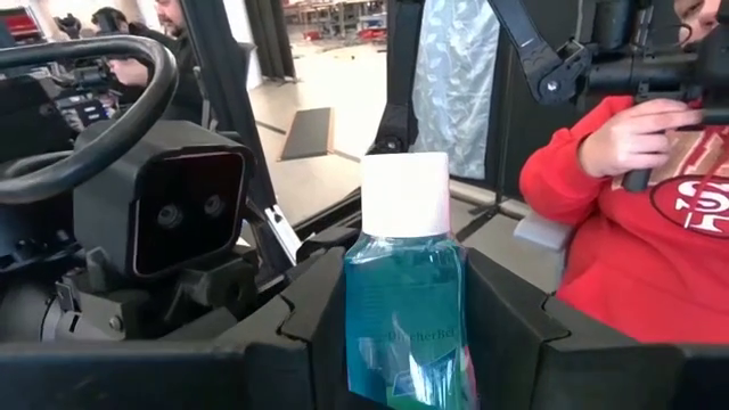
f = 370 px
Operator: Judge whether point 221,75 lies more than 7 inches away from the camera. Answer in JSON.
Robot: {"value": true}
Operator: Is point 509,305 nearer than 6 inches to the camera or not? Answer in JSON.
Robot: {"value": true}
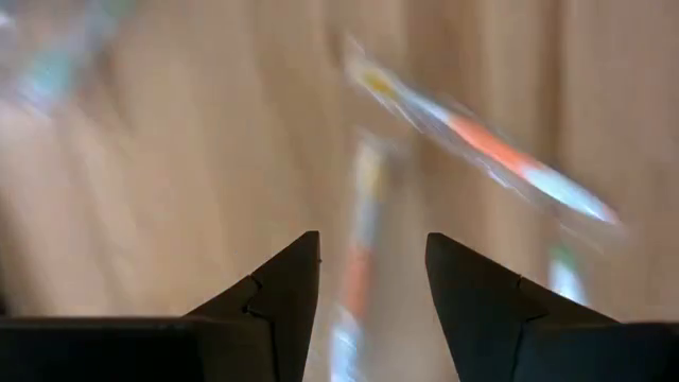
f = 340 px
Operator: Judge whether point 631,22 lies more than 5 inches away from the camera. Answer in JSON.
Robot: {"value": true}
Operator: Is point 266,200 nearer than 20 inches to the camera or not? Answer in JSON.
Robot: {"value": true}
